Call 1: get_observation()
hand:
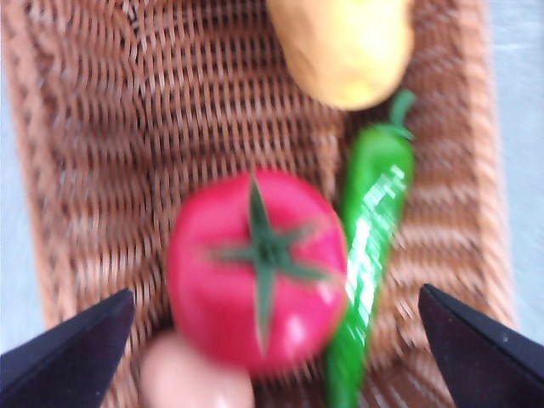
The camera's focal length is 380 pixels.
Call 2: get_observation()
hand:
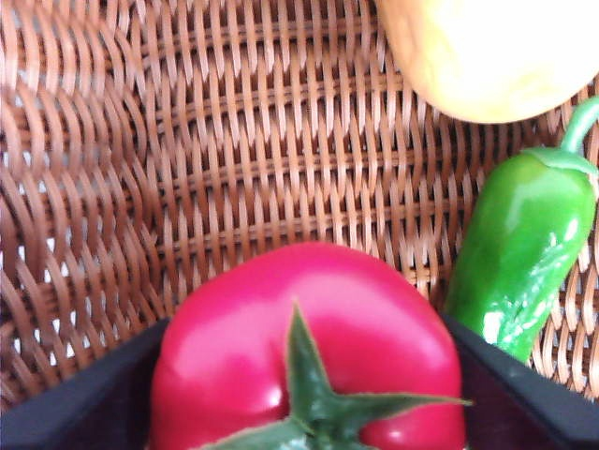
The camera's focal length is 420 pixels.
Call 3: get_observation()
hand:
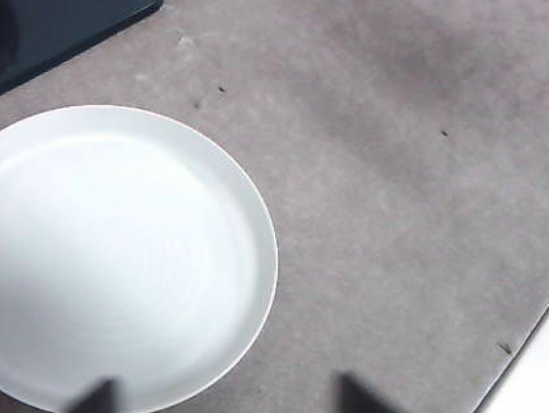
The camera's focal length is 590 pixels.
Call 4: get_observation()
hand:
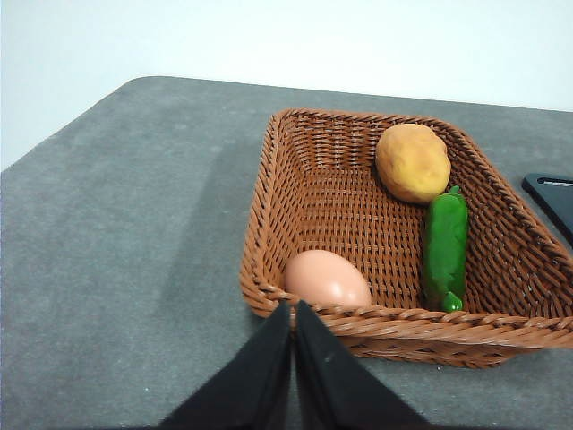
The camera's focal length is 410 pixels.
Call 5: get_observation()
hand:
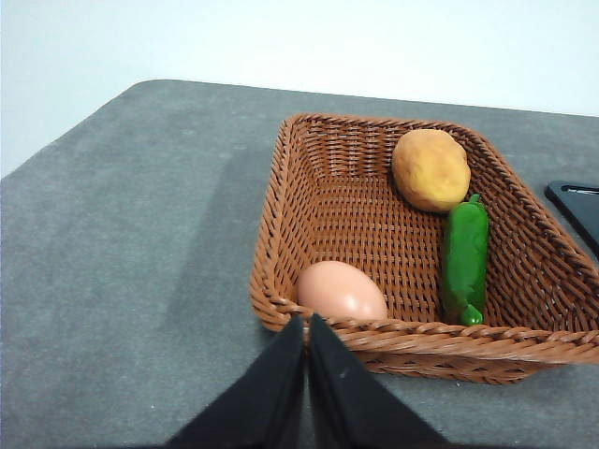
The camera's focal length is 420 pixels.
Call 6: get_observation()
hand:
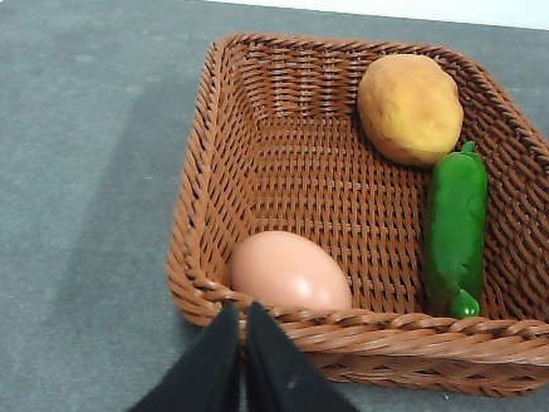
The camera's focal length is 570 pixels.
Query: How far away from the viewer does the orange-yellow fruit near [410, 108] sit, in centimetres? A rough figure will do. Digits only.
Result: 36
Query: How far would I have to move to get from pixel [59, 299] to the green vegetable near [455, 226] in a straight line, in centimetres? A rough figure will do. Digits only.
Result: 20
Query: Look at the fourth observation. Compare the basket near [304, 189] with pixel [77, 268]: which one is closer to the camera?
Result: pixel [77, 268]
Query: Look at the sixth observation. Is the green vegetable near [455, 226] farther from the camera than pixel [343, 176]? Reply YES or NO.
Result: NO
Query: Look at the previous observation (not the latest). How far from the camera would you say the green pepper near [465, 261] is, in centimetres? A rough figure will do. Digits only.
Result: 29
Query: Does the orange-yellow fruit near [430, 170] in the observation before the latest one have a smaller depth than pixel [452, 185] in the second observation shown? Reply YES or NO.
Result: NO
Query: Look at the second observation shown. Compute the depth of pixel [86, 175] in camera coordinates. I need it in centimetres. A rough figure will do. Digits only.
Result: 13
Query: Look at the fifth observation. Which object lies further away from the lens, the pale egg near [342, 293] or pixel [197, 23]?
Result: pixel [197, 23]
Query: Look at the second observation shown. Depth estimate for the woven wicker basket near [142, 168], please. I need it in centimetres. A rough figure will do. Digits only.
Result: 15
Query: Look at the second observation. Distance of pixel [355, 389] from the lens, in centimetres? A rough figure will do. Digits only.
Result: 8
